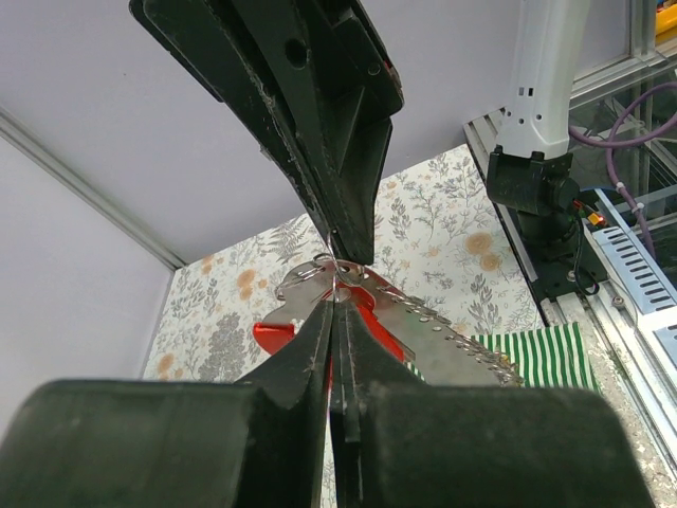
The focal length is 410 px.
range to the surface at (417,437) (inches):
1.2
range to the surface at (19,38) (inches):
25.7
camera depth of the surface at (453,342) (inches):
7.0
shallower of the surface at (478,306) and the surface at (243,255):
surface at (478,306)
